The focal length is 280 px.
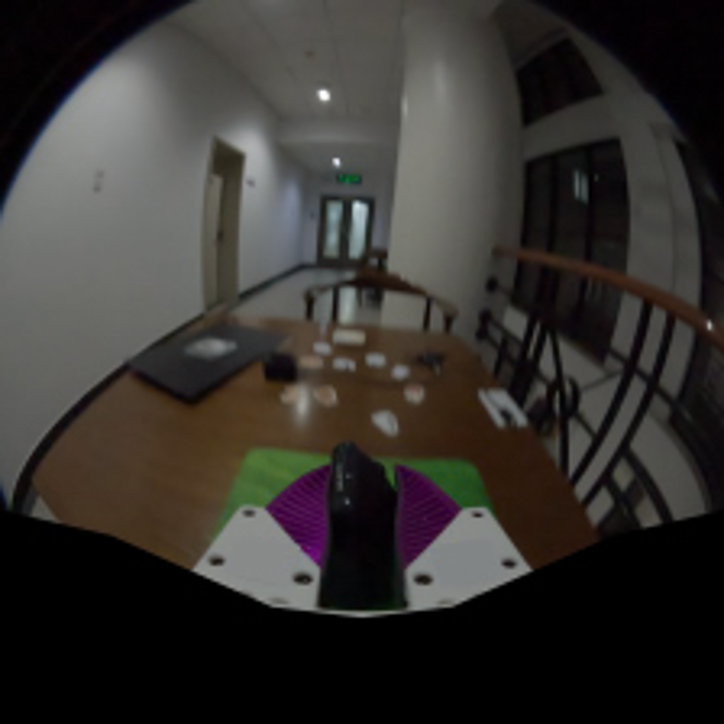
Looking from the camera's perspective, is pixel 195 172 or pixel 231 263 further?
pixel 231 263

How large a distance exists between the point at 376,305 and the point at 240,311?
1882 millimetres

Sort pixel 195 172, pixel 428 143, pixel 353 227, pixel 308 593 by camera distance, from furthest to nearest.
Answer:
pixel 353 227
pixel 195 172
pixel 428 143
pixel 308 593

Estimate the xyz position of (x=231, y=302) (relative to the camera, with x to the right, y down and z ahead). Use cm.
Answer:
(-174.8, -78.3, 342.7)

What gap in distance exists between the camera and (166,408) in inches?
13.04

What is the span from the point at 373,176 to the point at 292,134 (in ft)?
8.886

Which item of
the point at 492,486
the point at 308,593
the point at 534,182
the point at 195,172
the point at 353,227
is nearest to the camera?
the point at 308,593

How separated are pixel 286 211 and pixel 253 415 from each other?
5362mm

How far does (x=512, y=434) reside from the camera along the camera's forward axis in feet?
1.183

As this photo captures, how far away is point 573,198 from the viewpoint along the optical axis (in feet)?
9.995

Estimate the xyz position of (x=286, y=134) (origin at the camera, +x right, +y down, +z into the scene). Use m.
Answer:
(-1.209, -3.583, 3.235)

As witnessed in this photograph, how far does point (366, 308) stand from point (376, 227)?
10.775 feet

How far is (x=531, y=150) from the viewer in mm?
3640

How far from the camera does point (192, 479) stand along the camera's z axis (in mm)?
236

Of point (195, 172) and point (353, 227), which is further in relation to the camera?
point (353, 227)

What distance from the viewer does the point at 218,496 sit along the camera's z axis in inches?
8.92

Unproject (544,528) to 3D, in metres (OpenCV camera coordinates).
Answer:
(0.190, 0.175, 0.207)

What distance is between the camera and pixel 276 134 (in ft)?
10.244

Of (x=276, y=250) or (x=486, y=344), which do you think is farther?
(x=276, y=250)

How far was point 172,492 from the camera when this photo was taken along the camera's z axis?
0.696 ft

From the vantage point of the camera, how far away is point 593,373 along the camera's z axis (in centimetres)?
261.2

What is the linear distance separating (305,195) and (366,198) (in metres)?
1.429

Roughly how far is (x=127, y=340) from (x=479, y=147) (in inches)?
104.60
